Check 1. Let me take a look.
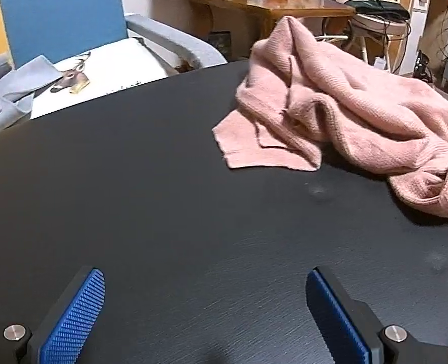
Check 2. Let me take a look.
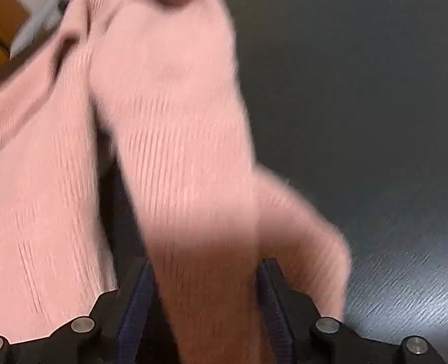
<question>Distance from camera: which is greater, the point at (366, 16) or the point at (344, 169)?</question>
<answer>The point at (366, 16)</answer>
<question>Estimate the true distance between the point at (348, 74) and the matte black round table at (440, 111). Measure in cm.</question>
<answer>7.6 cm</answer>
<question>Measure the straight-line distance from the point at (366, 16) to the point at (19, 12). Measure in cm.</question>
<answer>159.4 cm</answer>
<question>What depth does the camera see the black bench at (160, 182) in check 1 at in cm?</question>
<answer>32.2 cm</answer>
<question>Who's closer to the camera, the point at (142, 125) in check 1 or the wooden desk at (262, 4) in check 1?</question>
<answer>The point at (142, 125) in check 1</answer>
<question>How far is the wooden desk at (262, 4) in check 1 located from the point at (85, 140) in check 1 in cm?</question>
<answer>86.5 cm</answer>
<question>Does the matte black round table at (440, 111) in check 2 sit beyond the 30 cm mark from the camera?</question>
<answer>No</answer>
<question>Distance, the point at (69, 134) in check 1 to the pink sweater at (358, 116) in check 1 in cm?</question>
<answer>37.7 cm</answer>
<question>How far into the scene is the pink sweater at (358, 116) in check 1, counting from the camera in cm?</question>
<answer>35.2 cm</answer>
